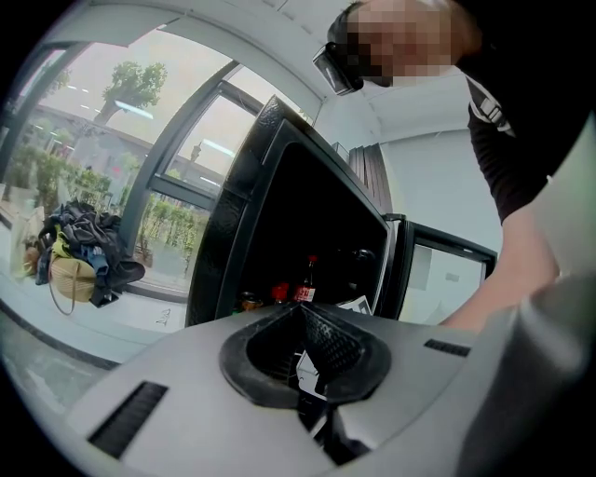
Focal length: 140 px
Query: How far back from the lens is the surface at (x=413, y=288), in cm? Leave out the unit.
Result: 28.4
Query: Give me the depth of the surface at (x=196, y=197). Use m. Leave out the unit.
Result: 0.710
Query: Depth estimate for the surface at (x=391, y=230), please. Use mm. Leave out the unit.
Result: 312
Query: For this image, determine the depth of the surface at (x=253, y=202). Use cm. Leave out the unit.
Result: 10.5
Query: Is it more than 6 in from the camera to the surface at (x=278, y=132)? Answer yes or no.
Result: no
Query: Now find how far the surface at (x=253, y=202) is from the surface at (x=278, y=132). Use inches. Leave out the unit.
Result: 2.9
